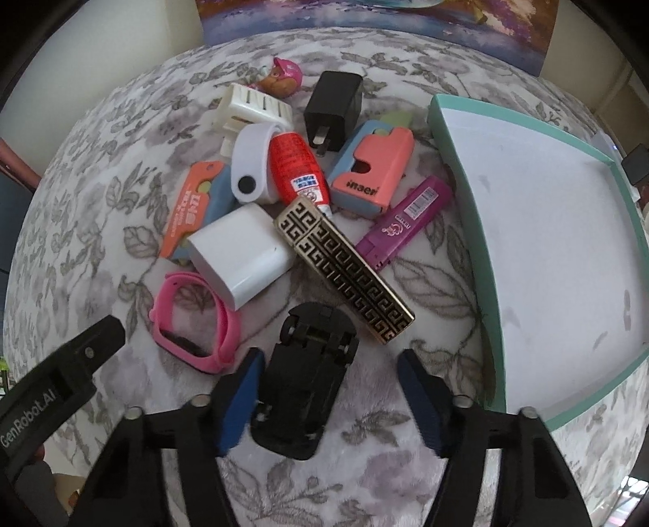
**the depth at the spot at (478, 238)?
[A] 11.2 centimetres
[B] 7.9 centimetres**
[A] 11.2 centimetres

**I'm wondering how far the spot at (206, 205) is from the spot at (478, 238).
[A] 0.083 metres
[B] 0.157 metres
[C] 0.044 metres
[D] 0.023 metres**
[B] 0.157 metres

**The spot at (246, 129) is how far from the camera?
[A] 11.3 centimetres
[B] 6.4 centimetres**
[A] 11.3 centimetres

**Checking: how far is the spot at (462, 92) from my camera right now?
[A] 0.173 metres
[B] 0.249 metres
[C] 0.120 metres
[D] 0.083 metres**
[A] 0.173 metres

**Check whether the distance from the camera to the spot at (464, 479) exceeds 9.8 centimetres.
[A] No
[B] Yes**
[A] No

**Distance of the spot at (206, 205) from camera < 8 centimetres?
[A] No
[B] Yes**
[A] No

